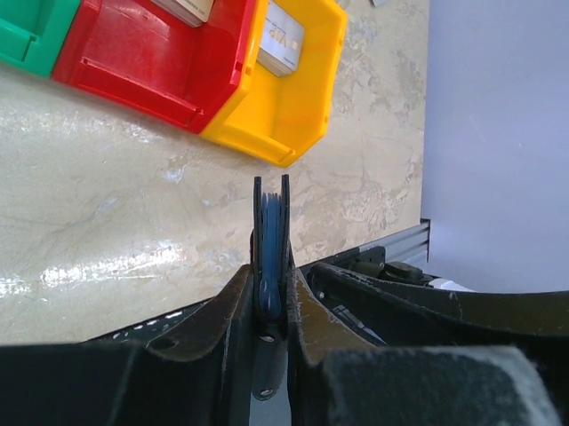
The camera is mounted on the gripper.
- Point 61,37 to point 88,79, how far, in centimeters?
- Close to 3 centimeters.
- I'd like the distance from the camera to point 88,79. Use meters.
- Its depth is about 0.25 meters.
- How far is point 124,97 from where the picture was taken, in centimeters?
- Depth: 27 centimeters.
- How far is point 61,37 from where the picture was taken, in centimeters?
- Looks like 22 centimeters.
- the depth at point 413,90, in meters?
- Around 0.67 meters.
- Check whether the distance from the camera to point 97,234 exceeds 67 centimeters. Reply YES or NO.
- NO
